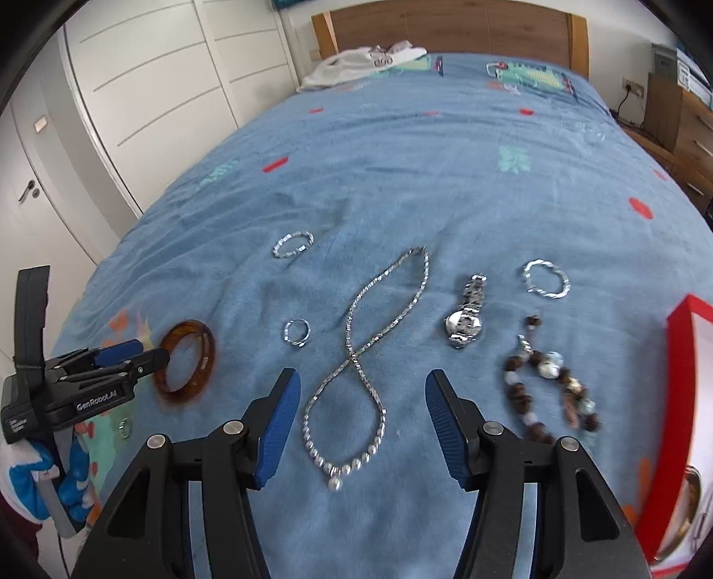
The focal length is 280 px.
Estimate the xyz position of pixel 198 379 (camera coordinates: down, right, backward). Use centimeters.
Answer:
(5.9, -12.8, -18.1)

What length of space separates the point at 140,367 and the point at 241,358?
0.294ft

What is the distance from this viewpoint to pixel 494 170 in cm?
27.1

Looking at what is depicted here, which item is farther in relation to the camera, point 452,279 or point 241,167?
point 241,167

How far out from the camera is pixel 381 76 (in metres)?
0.838

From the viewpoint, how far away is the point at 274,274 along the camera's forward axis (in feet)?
0.744

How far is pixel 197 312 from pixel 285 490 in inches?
6.92

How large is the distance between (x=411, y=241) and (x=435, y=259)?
0.027 meters

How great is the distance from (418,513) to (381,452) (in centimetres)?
4.1

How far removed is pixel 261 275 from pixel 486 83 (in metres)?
0.999

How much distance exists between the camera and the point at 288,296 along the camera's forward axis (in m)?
0.209

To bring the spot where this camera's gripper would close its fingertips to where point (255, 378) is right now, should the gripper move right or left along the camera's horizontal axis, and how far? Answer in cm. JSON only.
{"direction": "left", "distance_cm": 7.6}

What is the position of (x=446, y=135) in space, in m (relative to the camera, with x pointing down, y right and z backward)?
(-0.259, 0.128, -0.351)

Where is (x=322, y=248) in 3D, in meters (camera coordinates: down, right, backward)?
(-0.048, -0.034, -0.231)

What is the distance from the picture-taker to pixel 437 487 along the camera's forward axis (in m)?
0.114

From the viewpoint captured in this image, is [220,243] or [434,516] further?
[220,243]

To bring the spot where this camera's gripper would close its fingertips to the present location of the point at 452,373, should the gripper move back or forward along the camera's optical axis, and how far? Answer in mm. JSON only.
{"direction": "forward", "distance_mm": 20}

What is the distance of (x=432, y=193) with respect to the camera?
0.252 metres

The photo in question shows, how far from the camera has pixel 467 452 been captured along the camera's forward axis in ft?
0.210

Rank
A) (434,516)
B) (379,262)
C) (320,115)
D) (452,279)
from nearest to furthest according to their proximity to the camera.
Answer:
1. (434,516)
2. (452,279)
3. (379,262)
4. (320,115)

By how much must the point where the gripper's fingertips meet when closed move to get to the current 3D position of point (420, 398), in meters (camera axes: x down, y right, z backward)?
(0.016, 0.031, -0.016)

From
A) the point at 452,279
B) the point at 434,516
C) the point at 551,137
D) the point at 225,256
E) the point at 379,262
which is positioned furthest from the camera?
the point at 551,137

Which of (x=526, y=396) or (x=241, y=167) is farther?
(x=241, y=167)

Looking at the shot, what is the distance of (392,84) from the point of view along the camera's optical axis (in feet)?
2.337

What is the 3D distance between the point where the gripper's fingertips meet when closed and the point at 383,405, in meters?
0.029

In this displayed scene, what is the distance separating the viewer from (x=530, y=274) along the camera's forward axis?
17.8cm

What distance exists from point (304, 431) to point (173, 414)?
0.406ft
